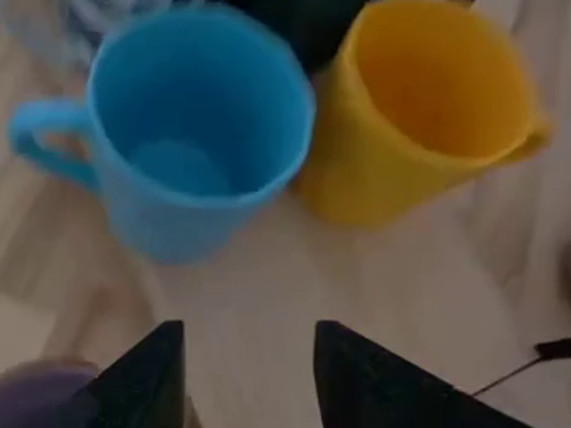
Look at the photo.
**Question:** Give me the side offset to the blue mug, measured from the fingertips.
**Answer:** left: 0.017 m

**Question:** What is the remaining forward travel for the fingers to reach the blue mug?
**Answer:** 0.185 m

